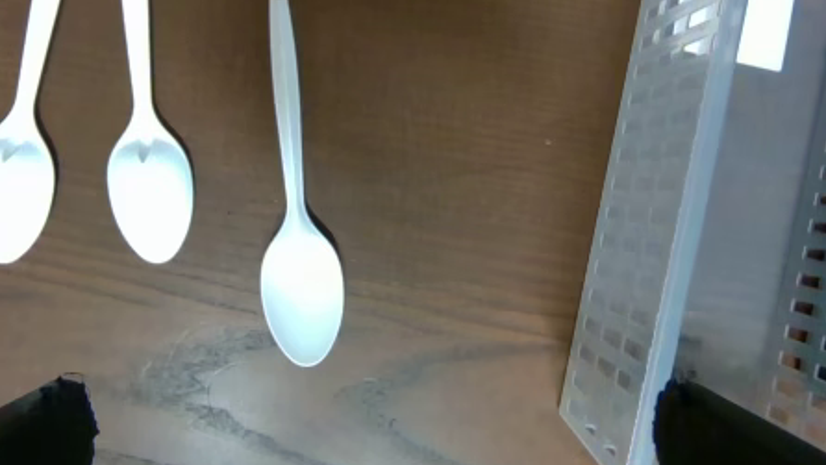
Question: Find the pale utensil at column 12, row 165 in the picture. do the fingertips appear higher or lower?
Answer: Lower.

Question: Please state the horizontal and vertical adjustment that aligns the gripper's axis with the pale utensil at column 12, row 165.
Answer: Left 15.8 centimeters, down 3.0 centimeters.

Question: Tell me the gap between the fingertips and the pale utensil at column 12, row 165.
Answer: 23.7 centimeters.

